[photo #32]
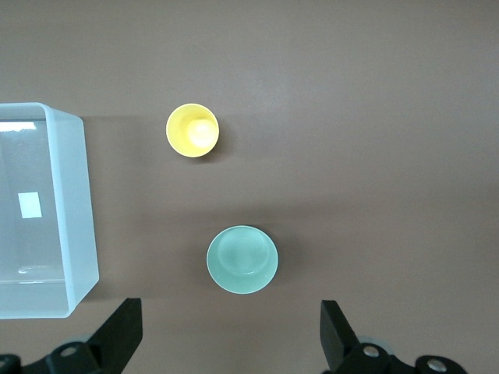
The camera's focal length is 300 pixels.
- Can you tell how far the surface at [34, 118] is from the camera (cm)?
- 51.2 cm
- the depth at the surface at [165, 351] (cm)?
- 58.1 cm
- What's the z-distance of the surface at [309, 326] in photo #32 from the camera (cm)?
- 56.9 cm
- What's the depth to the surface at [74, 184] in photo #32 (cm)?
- 47.9 cm
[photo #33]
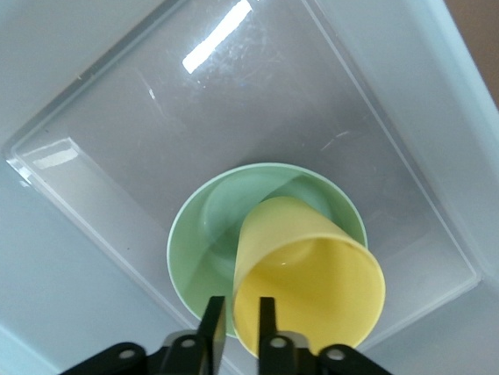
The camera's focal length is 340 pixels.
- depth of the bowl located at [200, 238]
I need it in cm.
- 24.4 cm
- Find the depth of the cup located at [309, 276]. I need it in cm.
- 22.6 cm
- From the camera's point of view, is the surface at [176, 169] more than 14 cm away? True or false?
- true
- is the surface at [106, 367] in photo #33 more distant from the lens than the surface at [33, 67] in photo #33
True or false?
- false
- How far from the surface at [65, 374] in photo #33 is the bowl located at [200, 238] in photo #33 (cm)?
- 14.5 cm
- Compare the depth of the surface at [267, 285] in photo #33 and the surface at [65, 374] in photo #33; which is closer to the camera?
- the surface at [65, 374] in photo #33
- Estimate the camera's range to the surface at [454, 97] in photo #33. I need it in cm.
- 18.6 cm
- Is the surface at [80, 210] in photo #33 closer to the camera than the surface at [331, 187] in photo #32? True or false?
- true
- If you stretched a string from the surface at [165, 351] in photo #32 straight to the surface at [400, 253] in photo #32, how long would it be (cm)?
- 48.2 cm
